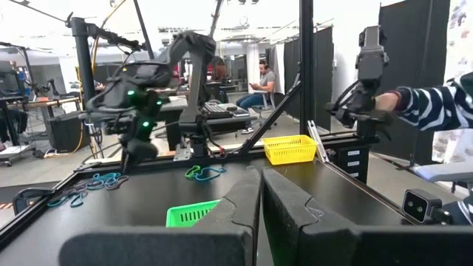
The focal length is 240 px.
Relative to where the hand is now, is the green basket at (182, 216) left or right?

Left.

How far in front of the end effector tip, along its axis, is the green basket in centimeters?

23.6 cm.

